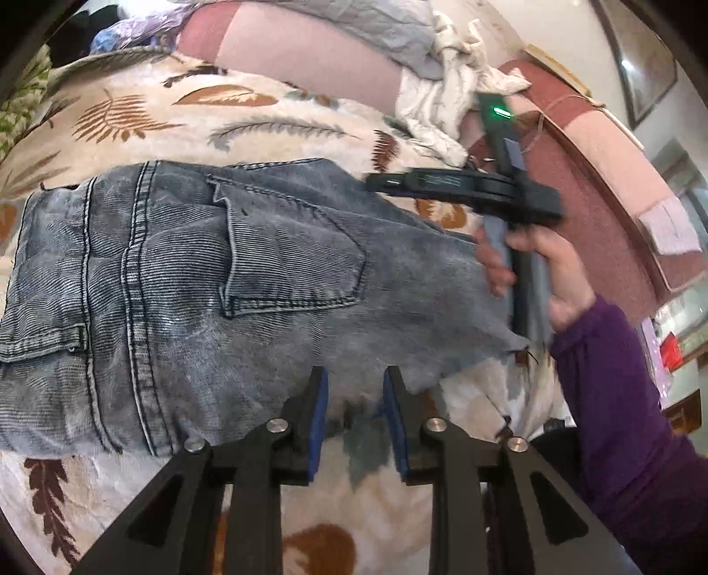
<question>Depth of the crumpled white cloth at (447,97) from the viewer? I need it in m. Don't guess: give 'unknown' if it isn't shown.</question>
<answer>0.498</answer>
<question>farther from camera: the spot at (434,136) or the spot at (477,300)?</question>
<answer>spot at (434,136)</answer>
